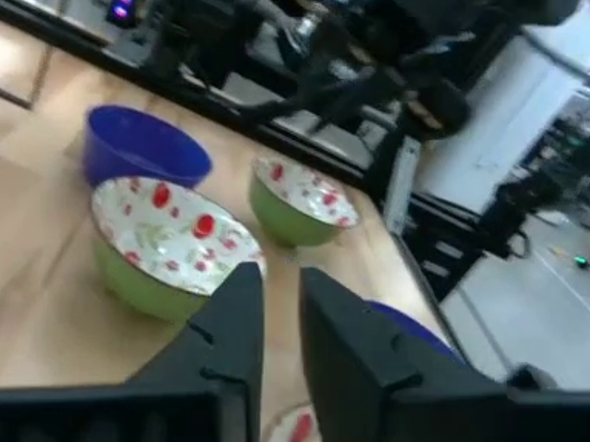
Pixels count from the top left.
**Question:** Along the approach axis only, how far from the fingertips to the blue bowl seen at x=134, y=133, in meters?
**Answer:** 0.366 meters along the approach axis.

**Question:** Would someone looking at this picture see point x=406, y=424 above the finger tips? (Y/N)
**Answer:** N.

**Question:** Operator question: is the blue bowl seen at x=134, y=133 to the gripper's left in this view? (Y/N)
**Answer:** Y

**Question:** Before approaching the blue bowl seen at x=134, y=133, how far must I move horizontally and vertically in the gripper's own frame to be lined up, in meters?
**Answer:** It's 0.111 meters to the left and 0.045 meters down in the gripper's frame.

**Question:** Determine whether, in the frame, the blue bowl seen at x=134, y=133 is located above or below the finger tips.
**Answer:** The blue bowl seen at x=134, y=133 appears above the finger tips in the frame.

